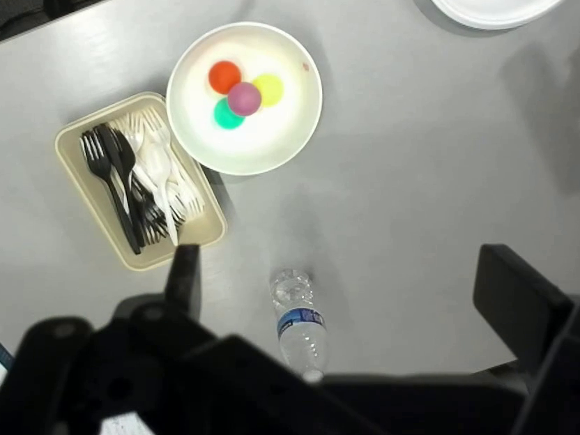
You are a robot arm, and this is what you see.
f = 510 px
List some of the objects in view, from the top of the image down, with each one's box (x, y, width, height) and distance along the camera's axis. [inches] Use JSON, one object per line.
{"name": "white bowl", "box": [167, 22, 155, 154], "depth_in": 25.4}
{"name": "colored ball", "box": [208, 61, 33, 33], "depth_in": 24.1}
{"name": "colored ball", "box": [252, 73, 32, 34], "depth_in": 24.5}
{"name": "colored ball", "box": [227, 82, 34, 34], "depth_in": 23.7}
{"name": "beige plastic tray", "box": [55, 92, 172, 178], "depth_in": 27.8}
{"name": "colored ball", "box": [214, 98, 31, 32], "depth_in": 24.9}
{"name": "black plastic fork", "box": [81, 130, 61, 124], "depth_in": 25.5}
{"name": "clear plastic water bottle", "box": [270, 269, 58, 113], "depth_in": 25.8}

